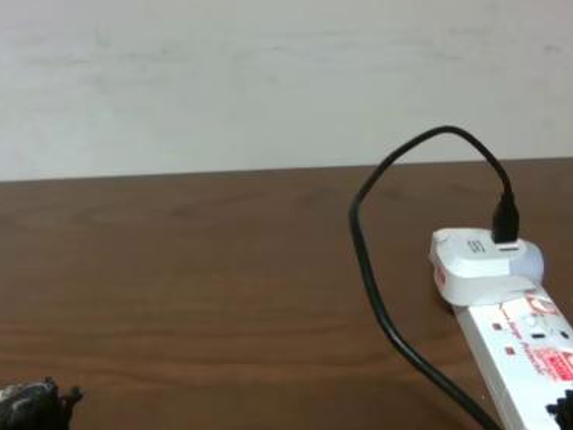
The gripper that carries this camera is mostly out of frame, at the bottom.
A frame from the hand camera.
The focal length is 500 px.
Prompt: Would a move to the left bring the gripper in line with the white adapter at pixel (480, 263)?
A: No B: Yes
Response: A

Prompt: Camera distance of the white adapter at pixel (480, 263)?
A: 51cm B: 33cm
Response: B

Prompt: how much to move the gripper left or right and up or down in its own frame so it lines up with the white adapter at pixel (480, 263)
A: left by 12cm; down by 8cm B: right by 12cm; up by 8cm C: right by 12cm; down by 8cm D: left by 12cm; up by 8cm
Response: C

